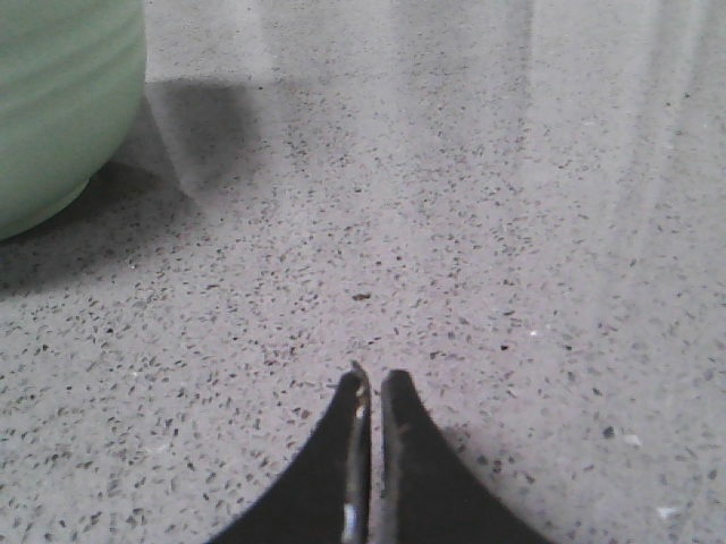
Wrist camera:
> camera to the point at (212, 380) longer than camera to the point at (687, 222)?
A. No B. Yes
A.
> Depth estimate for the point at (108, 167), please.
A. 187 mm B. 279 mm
B.
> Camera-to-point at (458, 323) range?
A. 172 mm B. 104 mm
A.
